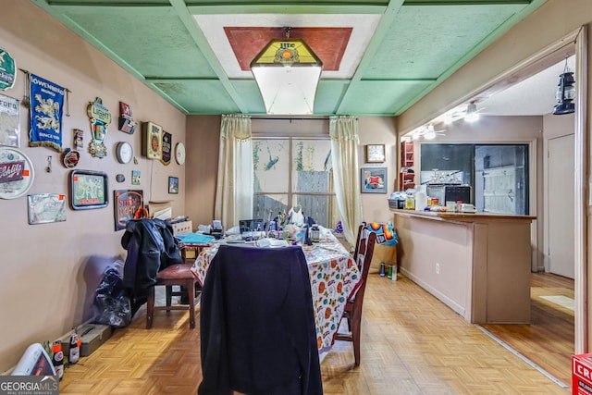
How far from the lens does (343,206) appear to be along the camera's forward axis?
425cm

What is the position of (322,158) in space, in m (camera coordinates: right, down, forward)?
(0.44, -0.65, 4.50)

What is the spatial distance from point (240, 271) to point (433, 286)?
2.83 metres

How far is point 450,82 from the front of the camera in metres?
2.98

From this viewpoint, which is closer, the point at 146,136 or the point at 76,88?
the point at 76,88

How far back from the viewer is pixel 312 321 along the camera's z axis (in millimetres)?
1273

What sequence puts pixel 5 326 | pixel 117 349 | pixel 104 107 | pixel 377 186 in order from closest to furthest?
pixel 5 326
pixel 117 349
pixel 104 107
pixel 377 186

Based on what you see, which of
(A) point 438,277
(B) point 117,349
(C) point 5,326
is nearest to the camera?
(C) point 5,326

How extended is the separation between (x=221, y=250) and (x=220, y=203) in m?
3.09

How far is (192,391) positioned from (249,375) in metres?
0.63

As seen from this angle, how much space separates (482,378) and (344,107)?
337 cm

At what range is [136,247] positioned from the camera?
2.31 m

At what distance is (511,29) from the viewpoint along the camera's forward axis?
212cm

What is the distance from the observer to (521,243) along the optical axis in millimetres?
2533

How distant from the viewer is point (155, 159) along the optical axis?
342 cm

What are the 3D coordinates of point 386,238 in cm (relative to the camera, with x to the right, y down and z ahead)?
(134, 61, 402)

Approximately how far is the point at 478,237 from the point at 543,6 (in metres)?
1.82

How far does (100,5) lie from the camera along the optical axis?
186cm

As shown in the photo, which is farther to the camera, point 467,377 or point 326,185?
point 326,185

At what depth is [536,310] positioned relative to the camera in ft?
9.29

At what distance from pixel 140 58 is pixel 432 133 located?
364 centimetres

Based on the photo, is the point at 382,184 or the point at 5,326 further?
the point at 382,184

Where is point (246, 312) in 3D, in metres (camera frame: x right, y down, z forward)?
(-0.24, 0.55, 1.29)
